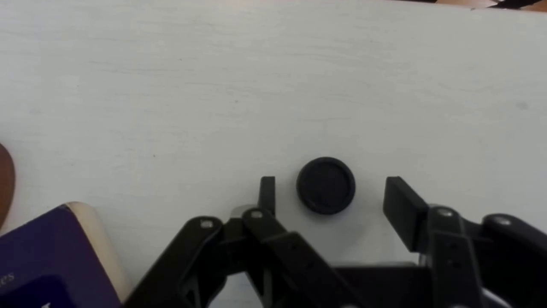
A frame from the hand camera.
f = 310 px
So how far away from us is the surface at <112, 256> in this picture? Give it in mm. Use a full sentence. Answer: The distance from the camera to the surface at <112, 256> is 148 millimeters.
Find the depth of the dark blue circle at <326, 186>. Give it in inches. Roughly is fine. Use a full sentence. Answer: From the viewpoint of this photo, the dark blue circle at <326, 186> is 7 inches away.
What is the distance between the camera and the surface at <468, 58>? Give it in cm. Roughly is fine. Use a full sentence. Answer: Looking through the camera, the surface at <468, 58> is about 20 centimeters away.
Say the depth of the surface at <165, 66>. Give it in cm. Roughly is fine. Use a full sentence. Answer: The range from the camera to the surface at <165, 66> is 18 centimeters.
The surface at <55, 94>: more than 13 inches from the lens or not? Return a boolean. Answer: False
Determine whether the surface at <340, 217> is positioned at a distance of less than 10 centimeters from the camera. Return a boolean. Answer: False
